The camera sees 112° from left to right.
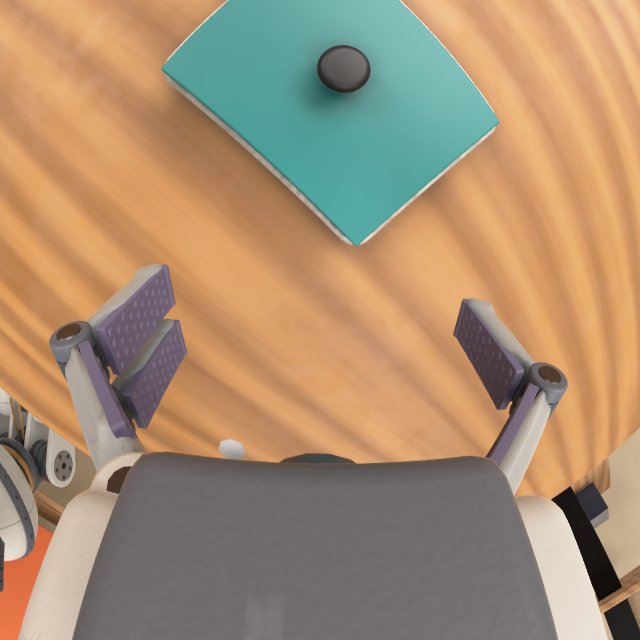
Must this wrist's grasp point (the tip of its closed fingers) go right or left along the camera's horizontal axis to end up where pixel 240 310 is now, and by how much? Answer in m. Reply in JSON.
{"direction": "left", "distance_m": 0.050}

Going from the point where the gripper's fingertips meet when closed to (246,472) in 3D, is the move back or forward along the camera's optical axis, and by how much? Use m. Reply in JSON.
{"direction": "back", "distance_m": 0.111}

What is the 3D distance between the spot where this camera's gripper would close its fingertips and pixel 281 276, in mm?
71

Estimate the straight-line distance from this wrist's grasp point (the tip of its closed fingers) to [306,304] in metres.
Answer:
0.074

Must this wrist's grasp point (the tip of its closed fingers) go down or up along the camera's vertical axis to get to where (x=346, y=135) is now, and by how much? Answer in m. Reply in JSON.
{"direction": "up", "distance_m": 0.081}

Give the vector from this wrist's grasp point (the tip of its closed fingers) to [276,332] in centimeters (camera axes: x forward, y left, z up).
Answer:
(8.2, 2.8, -1.1)

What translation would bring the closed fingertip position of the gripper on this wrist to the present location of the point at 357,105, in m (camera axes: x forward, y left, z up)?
(-0.008, -0.018, 0.094)

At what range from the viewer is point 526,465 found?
0.065 m

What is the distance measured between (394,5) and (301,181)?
10.2cm

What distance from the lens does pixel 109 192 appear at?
16.0 centimetres

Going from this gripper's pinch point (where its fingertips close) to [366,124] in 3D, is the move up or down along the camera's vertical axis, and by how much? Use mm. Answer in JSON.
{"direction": "up", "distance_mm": 86}

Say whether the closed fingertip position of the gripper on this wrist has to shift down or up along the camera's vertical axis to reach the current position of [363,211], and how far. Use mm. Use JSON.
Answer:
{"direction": "up", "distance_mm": 49}

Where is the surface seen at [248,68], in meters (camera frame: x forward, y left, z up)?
(0.113, 0.032, 0.112)

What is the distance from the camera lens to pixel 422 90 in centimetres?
12.1

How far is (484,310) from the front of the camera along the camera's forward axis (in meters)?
0.118

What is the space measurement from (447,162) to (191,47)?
13.5cm

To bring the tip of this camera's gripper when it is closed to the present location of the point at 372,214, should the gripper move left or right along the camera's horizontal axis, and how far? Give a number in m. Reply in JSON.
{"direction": "right", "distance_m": 0.026}

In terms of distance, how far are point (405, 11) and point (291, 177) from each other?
0.336ft

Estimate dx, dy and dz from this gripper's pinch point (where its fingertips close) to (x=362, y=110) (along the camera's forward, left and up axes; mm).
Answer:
(-7, -20, 92)

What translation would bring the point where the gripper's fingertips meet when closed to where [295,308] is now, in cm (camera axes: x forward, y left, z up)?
(7.5, 1.5, 0.5)
